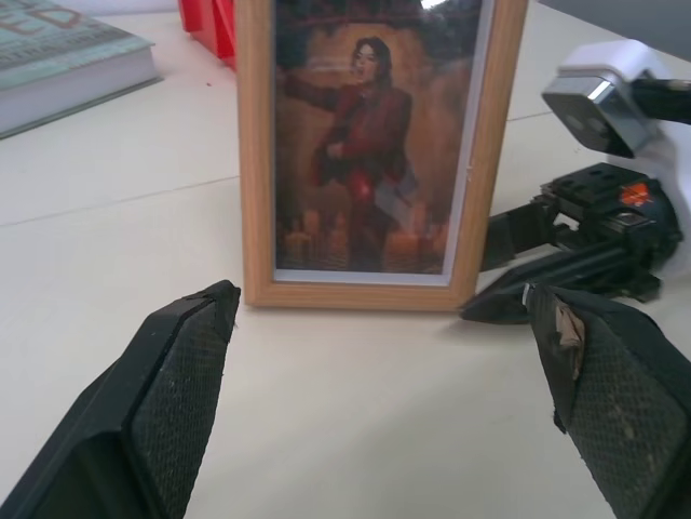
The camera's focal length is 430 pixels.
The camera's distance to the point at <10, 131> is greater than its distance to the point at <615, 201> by 106mm.
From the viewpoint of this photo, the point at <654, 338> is 68mm away.
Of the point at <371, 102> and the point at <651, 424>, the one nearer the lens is the point at <651, 424>.
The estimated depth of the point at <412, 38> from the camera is 171mm.
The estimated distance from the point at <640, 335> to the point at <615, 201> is 152mm.
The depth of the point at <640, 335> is 69mm.
